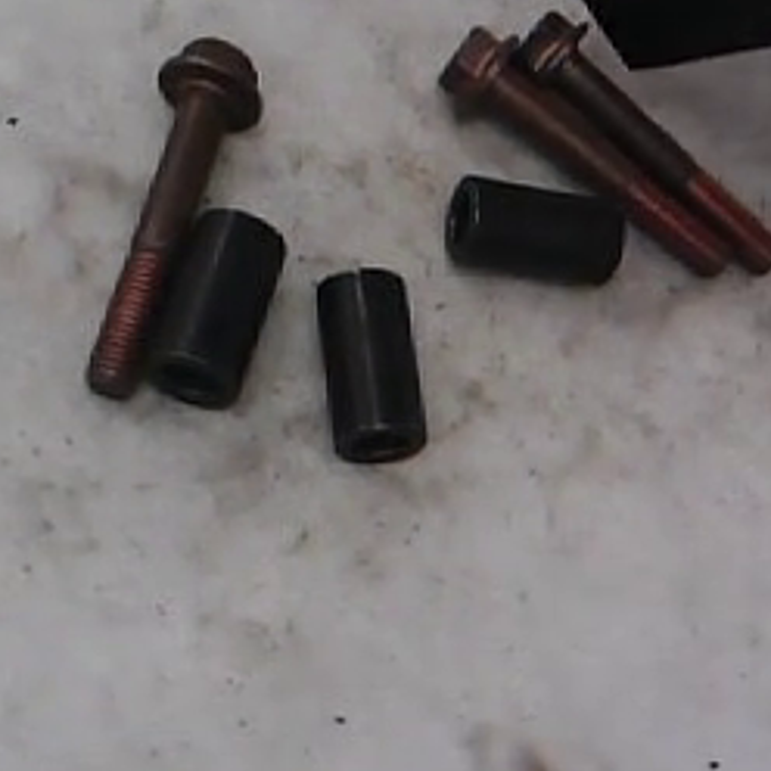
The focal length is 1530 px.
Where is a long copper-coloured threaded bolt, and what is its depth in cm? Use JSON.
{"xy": [483, 76], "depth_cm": 32.1}
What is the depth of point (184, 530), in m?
0.276
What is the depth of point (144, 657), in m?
0.265
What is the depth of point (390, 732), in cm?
27.6
